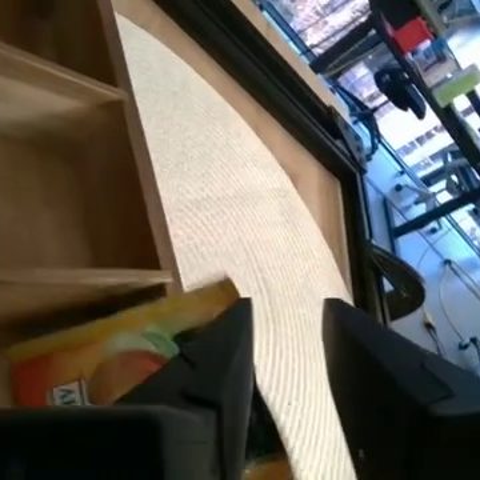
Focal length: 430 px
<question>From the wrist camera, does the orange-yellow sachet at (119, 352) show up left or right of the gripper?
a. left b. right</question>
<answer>a</answer>
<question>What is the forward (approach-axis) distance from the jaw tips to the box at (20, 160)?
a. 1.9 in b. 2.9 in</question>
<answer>b</answer>
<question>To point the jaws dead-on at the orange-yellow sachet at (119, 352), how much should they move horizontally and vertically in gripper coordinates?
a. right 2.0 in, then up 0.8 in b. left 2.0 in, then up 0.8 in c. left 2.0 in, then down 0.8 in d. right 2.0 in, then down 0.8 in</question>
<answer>c</answer>
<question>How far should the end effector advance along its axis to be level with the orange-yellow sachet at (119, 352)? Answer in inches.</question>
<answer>0.6 in</answer>
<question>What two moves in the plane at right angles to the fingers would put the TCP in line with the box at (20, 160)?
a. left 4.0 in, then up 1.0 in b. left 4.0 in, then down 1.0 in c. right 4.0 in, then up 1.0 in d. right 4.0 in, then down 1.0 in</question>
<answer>a</answer>
